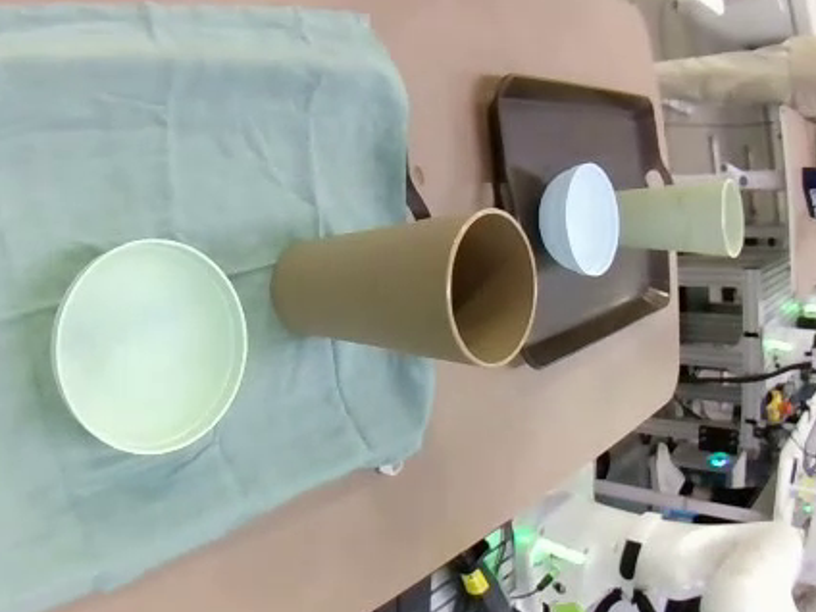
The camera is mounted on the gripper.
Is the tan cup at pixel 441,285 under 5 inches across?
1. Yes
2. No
1. Yes
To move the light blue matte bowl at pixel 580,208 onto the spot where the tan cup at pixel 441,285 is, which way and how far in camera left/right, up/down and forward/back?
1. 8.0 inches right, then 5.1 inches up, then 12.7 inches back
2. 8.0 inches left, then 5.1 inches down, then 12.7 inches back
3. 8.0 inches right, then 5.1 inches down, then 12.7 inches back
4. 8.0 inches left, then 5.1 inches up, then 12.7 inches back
2. 8.0 inches left, then 5.1 inches down, then 12.7 inches back
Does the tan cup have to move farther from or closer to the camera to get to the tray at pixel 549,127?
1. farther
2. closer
1. farther
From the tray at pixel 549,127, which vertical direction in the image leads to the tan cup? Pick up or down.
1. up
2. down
2. down
